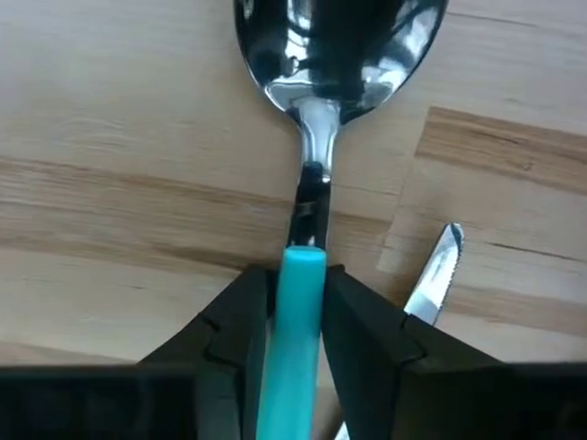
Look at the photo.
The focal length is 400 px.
camera depth of point (x=572, y=337): 12.2 cm
lens-to-spoon at (x=301, y=264) distance: 9.4 cm
depth of the knife at (x=431, y=275): 10.5 cm
lens-to-point (x=70, y=165) distance: 9.1 cm
